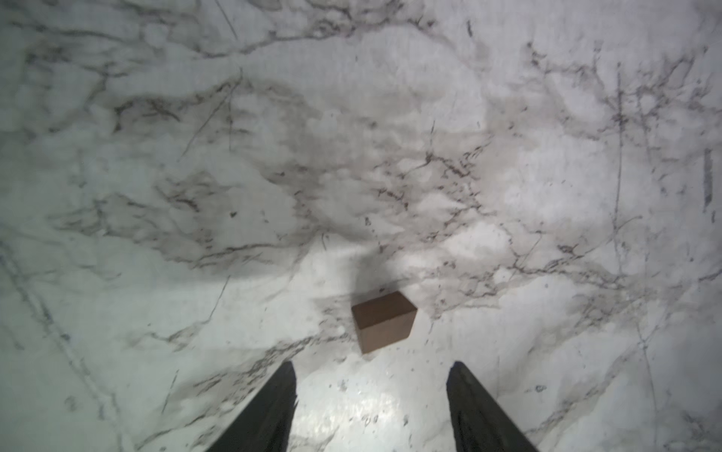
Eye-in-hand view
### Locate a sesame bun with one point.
Not in view.

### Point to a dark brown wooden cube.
[384, 320]

